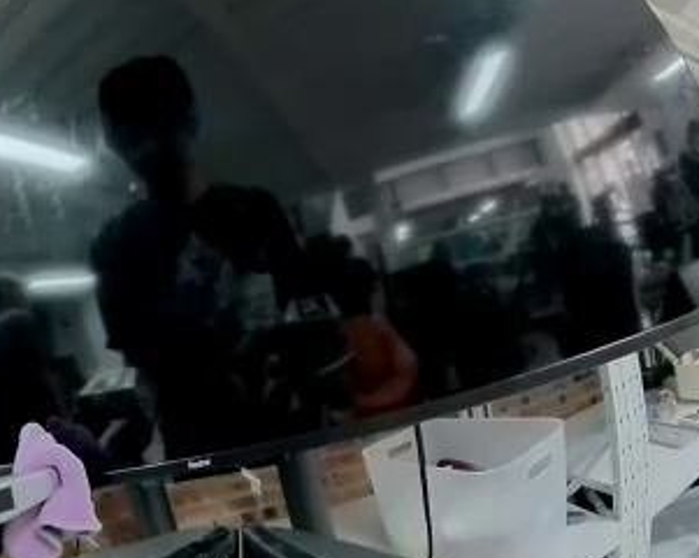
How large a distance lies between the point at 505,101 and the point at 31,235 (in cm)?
45.8

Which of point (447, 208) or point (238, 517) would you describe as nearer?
point (447, 208)

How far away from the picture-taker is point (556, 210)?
0.288 meters

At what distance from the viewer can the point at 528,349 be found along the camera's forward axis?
0.887ft

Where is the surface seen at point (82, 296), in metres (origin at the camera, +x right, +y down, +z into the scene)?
(-0.241, 0.006, 0.260)

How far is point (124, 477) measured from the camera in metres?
0.238

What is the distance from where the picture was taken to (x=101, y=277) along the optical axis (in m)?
0.263

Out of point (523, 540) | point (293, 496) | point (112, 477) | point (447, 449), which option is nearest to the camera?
point (112, 477)

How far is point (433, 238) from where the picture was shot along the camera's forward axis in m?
0.279

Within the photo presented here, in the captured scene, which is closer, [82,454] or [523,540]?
[82,454]

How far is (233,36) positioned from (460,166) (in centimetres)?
22.7

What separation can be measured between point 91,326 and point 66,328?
1.25 inches

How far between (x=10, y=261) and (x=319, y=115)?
339mm

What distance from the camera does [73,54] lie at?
285mm

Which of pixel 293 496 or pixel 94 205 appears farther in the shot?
pixel 293 496

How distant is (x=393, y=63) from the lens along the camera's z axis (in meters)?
0.296

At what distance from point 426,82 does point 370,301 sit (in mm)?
189

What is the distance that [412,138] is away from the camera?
28.8 cm

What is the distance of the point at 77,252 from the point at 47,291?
0.053 m

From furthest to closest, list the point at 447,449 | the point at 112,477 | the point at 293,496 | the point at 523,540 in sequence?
1. the point at 447,449
2. the point at 523,540
3. the point at 293,496
4. the point at 112,477

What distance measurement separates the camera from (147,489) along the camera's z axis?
1.088 feet

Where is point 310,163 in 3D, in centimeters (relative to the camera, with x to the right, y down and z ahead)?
(-2.8, -9.2, 28.1)

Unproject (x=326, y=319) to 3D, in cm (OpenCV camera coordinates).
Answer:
(-1.7, 3.0, 26.8)
